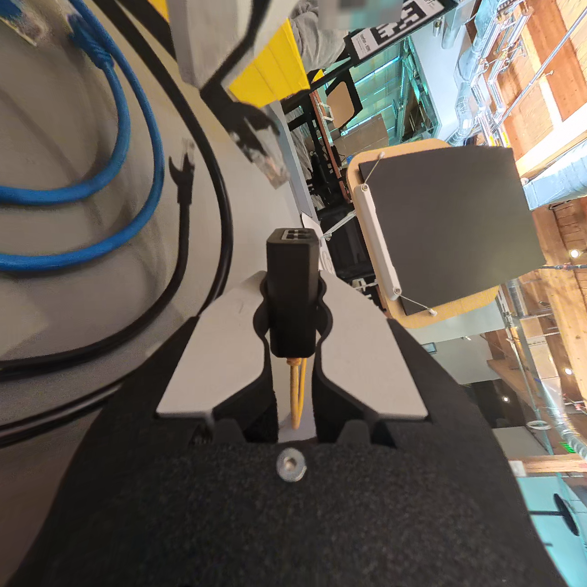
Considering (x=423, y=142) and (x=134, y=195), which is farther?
(x=423, y=142)

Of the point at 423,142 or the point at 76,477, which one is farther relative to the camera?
the point at 423,142

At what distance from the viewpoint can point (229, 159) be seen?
291 mm

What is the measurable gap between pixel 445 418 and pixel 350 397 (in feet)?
0.076

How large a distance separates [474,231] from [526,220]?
183 mm

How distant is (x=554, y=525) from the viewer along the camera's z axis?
3894mm

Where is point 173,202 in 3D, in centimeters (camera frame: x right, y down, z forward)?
(-8.9, -6.8, 18.4)

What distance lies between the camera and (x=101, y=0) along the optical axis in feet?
0.402

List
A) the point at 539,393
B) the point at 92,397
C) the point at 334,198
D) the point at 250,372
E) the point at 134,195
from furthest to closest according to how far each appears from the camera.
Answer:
the point at 539,393 → the point at 334,198 → the point at 134,195 → the point at 92,397 → the point at 250,372

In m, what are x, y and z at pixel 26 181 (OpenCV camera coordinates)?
(-0.114, -0.048, 0.106)

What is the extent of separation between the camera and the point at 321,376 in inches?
2.81

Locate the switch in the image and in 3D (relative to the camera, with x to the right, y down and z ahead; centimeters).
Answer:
[291,285], at (-0.1, -0.3, 10.0)

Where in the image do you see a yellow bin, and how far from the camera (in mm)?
[269, 62], 323 mm

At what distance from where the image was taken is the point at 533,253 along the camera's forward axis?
0.550 metres

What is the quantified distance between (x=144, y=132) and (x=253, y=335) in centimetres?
18.5

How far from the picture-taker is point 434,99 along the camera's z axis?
14.445ft

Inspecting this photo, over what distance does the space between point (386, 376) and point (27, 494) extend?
12.1 cm

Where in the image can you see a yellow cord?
(297, 394)

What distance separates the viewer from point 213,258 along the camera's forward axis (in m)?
0.207

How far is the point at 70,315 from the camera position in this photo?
4.16 inches
